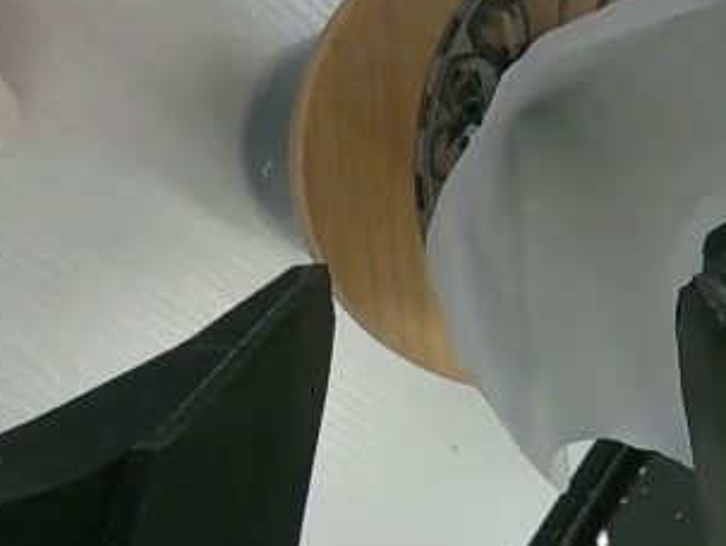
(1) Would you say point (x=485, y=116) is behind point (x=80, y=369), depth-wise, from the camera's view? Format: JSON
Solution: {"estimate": false}
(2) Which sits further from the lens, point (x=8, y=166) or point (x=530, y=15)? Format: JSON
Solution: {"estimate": "point (x=8, y=166)"}
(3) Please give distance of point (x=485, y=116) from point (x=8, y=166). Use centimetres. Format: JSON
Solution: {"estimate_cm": 21.0}
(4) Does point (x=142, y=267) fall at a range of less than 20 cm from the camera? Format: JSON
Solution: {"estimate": false}
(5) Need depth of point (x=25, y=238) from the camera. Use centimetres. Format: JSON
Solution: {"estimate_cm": 33.3}
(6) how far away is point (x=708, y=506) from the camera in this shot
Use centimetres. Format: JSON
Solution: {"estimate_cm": 12.3}
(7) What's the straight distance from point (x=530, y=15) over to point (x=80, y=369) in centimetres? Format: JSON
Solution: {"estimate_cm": 22.7}
